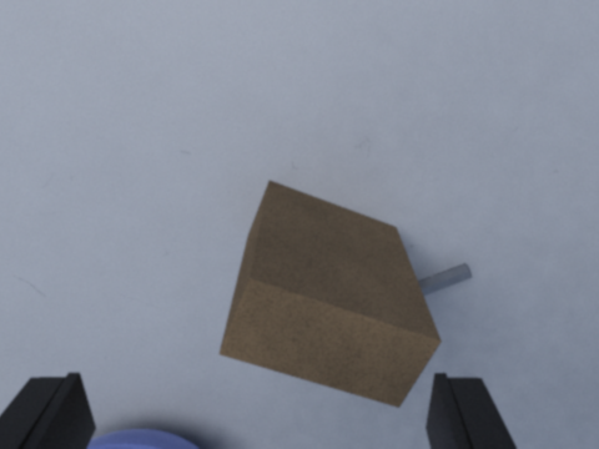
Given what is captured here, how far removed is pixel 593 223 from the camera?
0.25m

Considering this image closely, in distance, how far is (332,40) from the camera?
0.21 metres

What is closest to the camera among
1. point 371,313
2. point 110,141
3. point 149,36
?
point 371,313

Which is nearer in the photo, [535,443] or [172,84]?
[172,84]

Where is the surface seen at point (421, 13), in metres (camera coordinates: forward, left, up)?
(0.207, -0.052, 0.091)

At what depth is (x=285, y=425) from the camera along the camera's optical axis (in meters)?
0.31

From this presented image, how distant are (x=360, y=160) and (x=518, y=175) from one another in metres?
0.08

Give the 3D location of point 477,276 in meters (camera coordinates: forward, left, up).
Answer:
(0.262, -0.098, -0.028)

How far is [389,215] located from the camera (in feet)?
0.81

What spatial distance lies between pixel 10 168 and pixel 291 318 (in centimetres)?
16.8

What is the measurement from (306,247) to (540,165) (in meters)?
0.13

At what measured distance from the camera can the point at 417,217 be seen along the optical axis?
0.25 m

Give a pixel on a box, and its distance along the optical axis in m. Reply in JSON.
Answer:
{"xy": [330, 299], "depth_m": 0.162}

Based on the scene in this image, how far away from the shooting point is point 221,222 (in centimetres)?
25.0

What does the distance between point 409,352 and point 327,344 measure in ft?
0.10

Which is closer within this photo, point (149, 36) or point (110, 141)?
point (149, 36)

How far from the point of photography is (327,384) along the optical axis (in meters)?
0.17

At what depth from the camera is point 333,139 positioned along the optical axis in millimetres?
231
